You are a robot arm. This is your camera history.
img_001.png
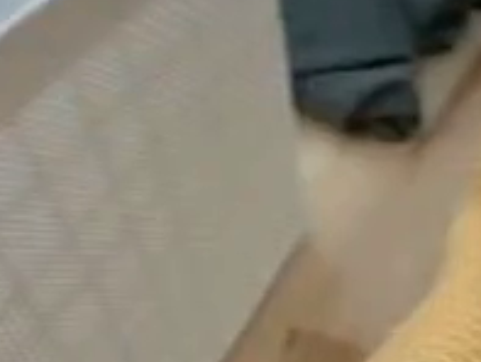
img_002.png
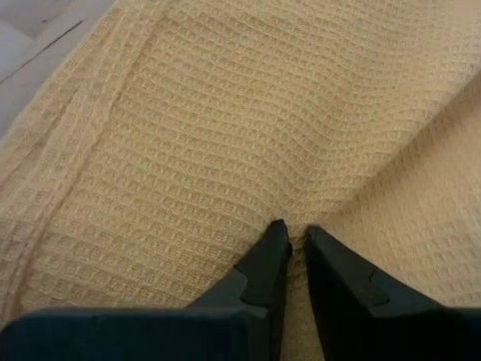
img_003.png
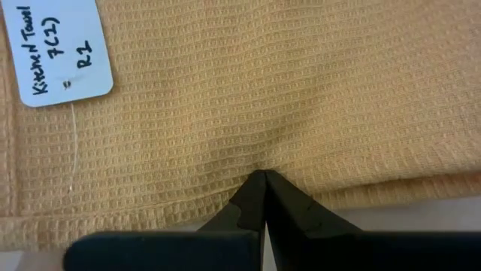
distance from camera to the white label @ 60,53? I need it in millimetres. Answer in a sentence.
The white label @ 60,53 sits about 105 mm away.
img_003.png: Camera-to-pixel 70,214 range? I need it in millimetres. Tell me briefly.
Roughly 99 mm.
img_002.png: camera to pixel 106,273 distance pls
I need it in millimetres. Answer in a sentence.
Its depth is about 92 mm.
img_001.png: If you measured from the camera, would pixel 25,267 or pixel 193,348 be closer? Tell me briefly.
Pixel 25,267, it seems.
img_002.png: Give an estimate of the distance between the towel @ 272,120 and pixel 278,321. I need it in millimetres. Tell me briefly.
About 62 mm apart.
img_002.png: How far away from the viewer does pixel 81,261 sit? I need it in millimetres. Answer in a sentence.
It's 92 mm away.
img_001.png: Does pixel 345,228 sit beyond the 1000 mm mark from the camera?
No.
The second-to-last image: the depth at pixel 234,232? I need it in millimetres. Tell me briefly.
98 mm from the camera.
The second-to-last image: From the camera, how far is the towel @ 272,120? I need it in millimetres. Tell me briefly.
Maybe 107 mm.
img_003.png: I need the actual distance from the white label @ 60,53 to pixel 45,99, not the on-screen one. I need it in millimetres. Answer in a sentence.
I'd say 21 mm.
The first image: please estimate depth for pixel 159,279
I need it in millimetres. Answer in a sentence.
I'd say 354 mm.
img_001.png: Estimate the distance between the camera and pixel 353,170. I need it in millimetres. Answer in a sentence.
It's about 526 mm away.
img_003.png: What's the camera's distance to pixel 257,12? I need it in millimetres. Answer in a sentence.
That's 116 mm.
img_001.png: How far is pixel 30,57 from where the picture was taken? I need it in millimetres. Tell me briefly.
About 271 mm from the camera.
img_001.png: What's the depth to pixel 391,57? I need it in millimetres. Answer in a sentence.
Pixel 391,57 sits about 563 mm away.
